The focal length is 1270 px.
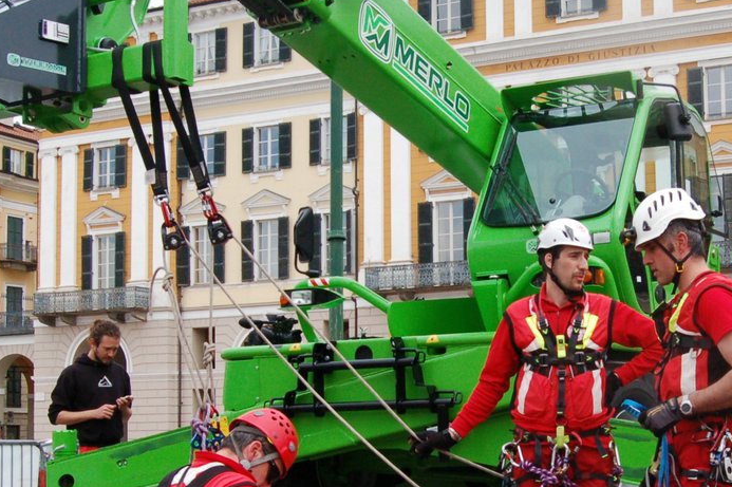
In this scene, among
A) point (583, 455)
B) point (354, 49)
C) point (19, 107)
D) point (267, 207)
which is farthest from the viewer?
point (267, 207)

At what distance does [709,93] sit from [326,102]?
1377cm

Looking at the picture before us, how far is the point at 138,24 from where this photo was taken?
273 inches

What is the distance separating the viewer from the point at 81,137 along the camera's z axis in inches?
2031

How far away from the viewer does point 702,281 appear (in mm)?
5111

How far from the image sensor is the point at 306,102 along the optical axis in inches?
1806

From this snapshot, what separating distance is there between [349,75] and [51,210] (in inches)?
1781

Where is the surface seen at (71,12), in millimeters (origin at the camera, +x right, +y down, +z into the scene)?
(-1475, -1162, 6760)

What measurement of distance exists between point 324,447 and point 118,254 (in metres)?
44.2

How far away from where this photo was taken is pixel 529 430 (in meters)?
5.50

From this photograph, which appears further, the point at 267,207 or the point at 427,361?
the point at 267,207

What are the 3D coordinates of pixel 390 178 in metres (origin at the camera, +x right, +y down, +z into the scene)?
(0.87, -2.22, 43.95)

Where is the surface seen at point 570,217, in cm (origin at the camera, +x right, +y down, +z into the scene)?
(135, -18, 831)

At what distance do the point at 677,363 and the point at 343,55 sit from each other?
12.9ft

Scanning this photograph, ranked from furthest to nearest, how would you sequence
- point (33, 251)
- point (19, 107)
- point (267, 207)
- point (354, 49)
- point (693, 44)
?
point (33, 251), point (267, 207), point (693, 44), point (354, 49), point (19, 107)

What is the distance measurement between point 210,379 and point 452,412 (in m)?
1.37

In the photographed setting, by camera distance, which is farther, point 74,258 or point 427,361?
point 74,258

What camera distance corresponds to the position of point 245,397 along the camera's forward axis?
786 cm

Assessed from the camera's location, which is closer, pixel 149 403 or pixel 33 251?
pixel 149 403

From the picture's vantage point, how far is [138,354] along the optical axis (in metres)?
48.7

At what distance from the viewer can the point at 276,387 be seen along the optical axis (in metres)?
7.69

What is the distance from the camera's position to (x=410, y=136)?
9152 millimetres

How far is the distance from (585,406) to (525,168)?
3.59m
